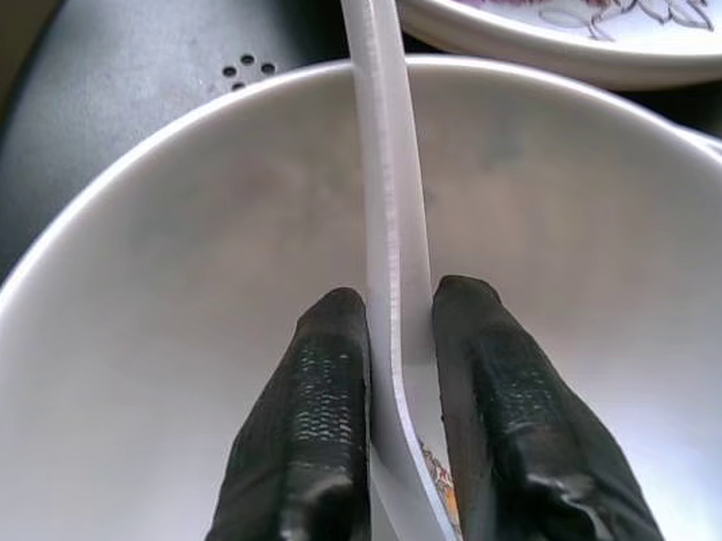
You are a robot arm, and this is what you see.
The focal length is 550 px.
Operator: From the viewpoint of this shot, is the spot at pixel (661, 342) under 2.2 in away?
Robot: No
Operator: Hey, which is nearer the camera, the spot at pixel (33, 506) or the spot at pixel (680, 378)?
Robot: The spot at pixel (33, 506)
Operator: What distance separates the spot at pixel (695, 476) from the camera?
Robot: 4.4 in
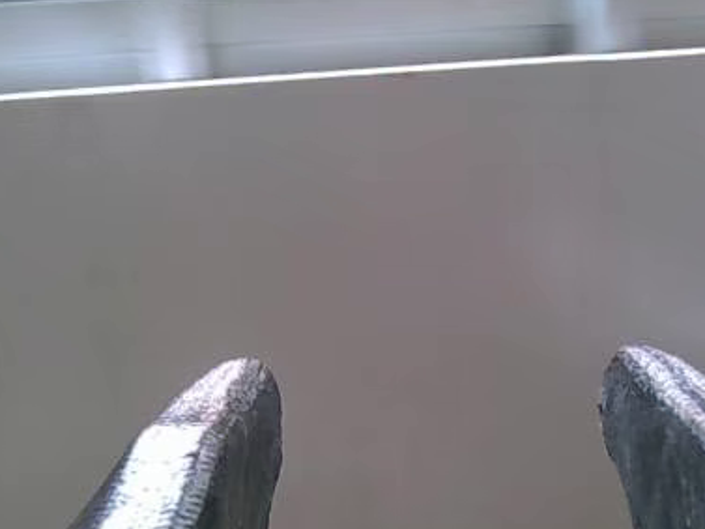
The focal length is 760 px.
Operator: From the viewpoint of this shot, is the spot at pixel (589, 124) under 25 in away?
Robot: Yes
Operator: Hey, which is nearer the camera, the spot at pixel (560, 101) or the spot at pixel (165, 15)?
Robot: The spot at pixel (560, 101)
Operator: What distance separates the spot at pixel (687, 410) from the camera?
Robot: 3.1 in
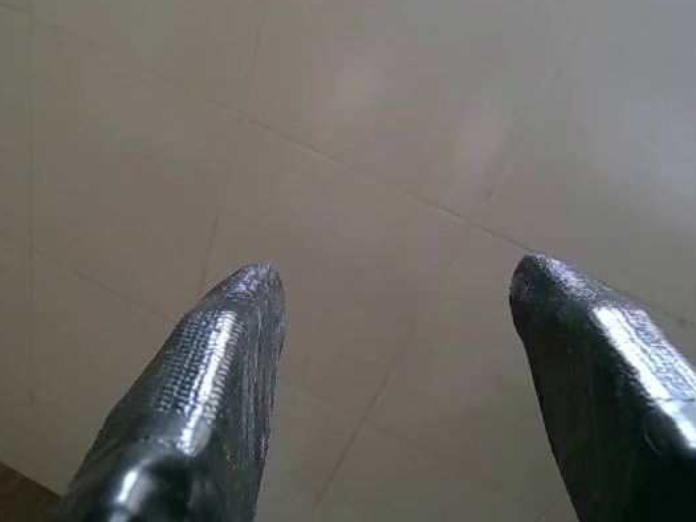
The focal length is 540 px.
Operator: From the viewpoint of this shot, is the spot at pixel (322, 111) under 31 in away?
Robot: Yes
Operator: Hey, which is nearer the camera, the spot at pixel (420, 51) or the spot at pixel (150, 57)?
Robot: The spot at pixel (420, 51)
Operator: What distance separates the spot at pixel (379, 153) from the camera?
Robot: 14.9 in
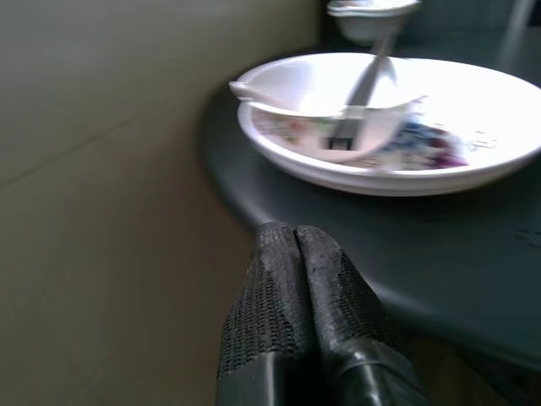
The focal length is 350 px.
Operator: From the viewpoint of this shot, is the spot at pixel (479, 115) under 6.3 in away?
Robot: No
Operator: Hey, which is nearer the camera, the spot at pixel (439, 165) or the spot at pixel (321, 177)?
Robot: The spot at pixel (321, 177)
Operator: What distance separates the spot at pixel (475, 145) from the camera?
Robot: 9.9 in
